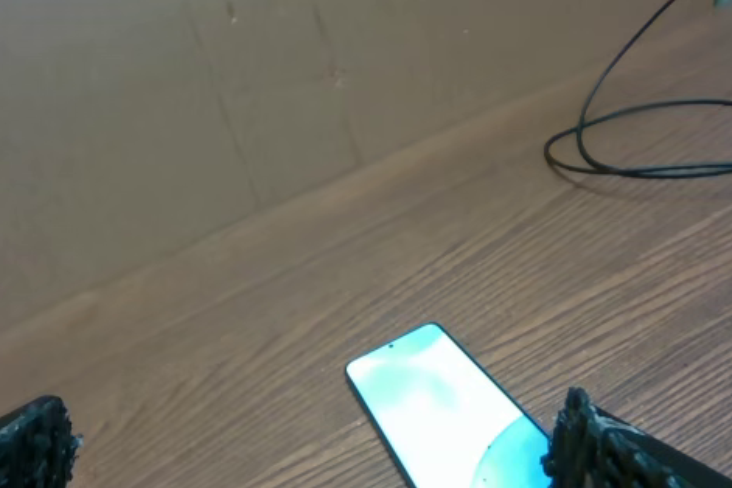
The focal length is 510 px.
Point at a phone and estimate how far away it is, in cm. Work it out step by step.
Pixel: (467, 442)
Endpoints: (405, 474), (520, 407)
Span in pixels = √((520 − 405)² + (474 − 407)²) = 133 px
True span ≈ 7.5 cm
Depth = focal length × true span ÷ span in pixels = 510 × 7.5 ÷ 133 = 28.8 cm
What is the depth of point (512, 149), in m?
0.586
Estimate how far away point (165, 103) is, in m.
0.568
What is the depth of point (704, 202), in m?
0.399
